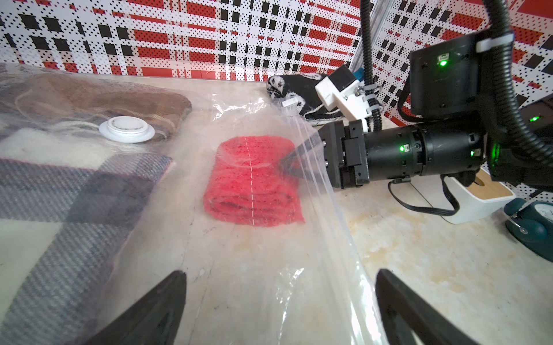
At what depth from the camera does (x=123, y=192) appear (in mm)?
167

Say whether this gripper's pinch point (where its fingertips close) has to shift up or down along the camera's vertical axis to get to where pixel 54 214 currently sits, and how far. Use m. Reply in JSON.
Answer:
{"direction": "up", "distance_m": 0.020}

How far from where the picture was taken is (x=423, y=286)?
0.241 m

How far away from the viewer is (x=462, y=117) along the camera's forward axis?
18.1cm

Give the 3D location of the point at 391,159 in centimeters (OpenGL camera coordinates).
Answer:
(11.4, 1.0, -19.5)

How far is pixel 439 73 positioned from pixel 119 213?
0.291 m

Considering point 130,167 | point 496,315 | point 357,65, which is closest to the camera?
point 130,167

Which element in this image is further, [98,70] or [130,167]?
[98,70]

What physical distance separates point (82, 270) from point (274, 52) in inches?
25.99

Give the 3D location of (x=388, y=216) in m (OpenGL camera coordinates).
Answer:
(0.179, -0.070, -0.316)

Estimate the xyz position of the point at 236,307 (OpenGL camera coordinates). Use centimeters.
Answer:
(-4.0, -12.2, -18.4)

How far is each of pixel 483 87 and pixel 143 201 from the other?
0.305 metres

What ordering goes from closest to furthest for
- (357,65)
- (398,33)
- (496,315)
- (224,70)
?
(496,315) < (224,70) < (398,33) < (357,65)

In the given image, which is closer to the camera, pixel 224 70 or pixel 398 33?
pixel 224 70

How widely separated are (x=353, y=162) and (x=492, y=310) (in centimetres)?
25.9

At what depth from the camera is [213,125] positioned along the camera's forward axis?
38.1cm

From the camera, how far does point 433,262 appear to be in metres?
0.270

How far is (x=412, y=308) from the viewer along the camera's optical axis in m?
0.070

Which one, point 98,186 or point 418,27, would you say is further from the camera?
point 418,27

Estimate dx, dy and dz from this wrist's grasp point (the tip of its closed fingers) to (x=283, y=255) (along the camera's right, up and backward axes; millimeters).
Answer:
(6, -43, -134)

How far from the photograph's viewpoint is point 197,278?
19.3 centimetres

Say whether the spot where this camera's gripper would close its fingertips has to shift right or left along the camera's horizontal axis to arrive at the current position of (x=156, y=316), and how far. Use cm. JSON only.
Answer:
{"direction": "left", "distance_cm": 4.7}

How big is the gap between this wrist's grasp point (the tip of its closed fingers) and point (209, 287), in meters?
0.129

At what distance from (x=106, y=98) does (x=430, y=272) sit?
49.0 cm

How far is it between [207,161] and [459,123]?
1.014 feet

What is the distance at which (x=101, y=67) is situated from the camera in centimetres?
45.3

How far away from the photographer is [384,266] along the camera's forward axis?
249mm
